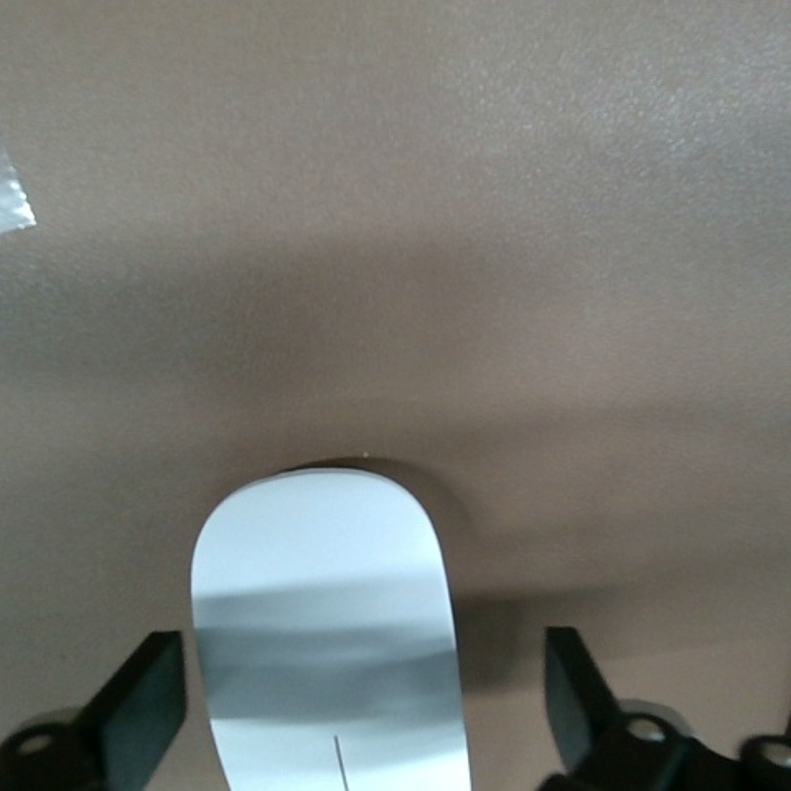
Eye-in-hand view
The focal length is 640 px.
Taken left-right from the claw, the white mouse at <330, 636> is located 0.7 centimeters to the left.
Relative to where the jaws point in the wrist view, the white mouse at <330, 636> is 1.1 centimeters up.
